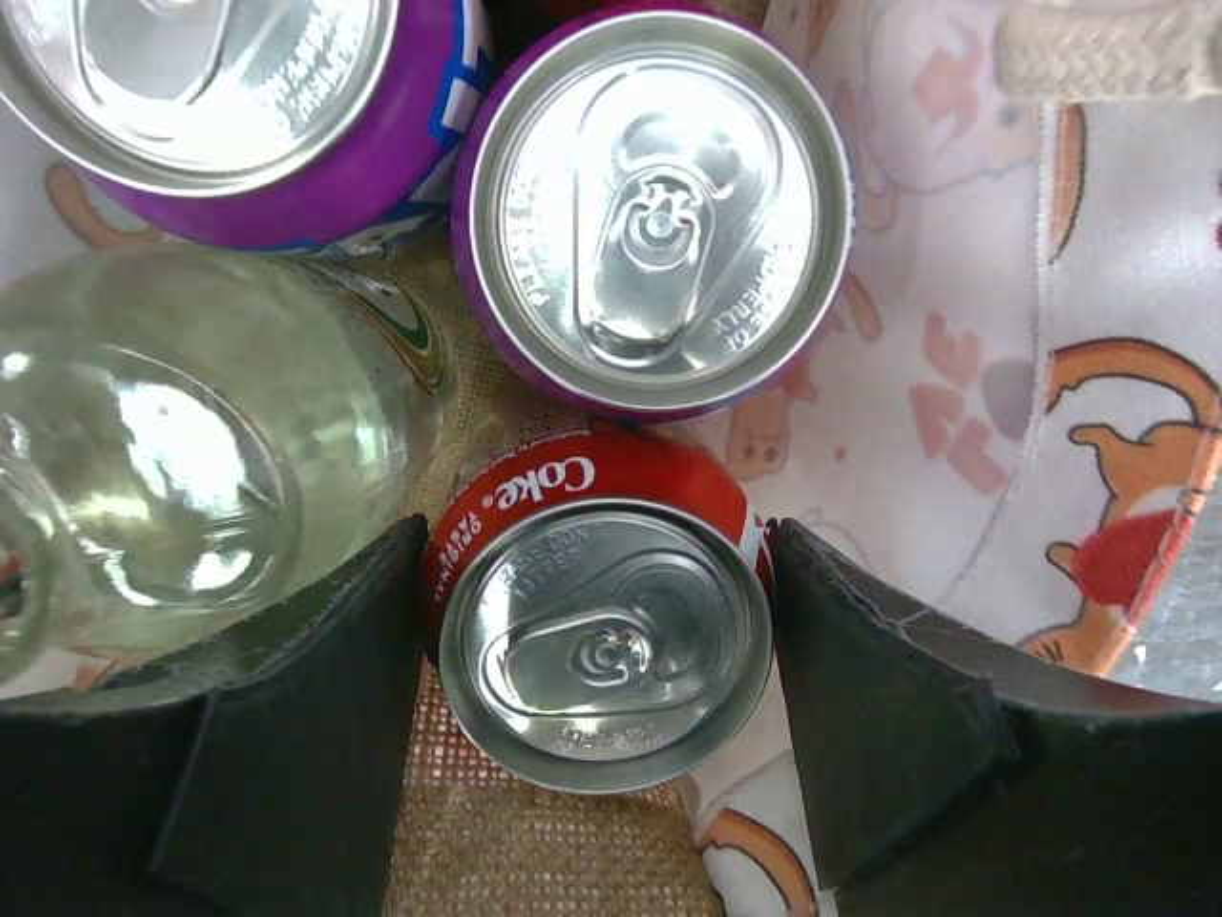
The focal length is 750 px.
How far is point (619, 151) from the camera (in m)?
0.10
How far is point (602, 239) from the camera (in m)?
0.10
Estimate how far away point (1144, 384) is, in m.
0.11
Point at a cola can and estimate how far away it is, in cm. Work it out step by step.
Position in the image: (596, 568)
Edges: (424, 601), (768, 601)
Apparent span = 768 - 424 = 344 px
Actual span: about 5.7 cm
Distance = focal length * actual span / apparent span = 750 * 5.7 / 344 = 12.4 cm
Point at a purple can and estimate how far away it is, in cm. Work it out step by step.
Position in the image: (652, 228)
Edges: (470, 143), (838, 281)
Apparent span = sqrt((838 - 470)^2 + (281 - 143)^2) = 393 px
Actual span: about 5.3 cm
Distance = focal length * actual span / apparent span = 750 * 5.3 / 393 = 10.1 cm
